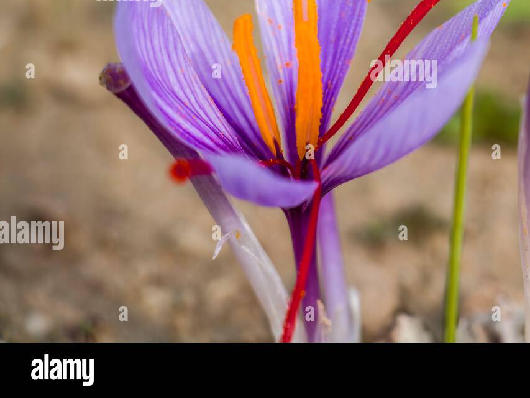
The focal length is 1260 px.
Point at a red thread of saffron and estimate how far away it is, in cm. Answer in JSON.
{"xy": [304, 260], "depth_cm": 13.1}
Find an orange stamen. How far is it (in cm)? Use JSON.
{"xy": [307, 67], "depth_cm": 13.7}
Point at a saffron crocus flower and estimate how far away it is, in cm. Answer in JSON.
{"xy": [295, 67], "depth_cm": 15.0}
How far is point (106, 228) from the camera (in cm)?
22.1
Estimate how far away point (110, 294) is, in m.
0.203
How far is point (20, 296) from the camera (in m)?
0.197
